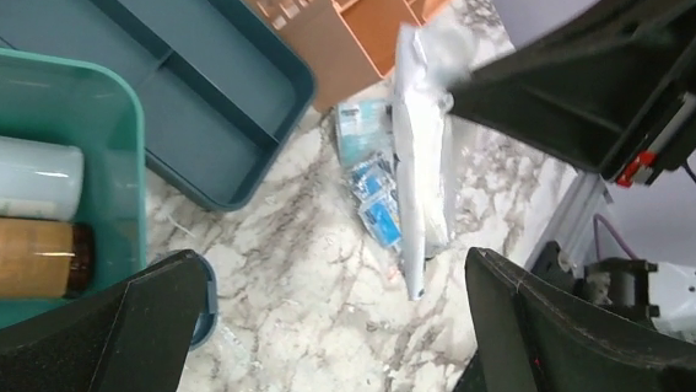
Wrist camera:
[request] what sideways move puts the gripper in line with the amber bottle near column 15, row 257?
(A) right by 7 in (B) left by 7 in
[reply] (B) left by 7 in
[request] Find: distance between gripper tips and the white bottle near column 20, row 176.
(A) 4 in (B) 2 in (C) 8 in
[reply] (C) 8 in
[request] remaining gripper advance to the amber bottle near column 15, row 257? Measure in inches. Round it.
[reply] 2 in.
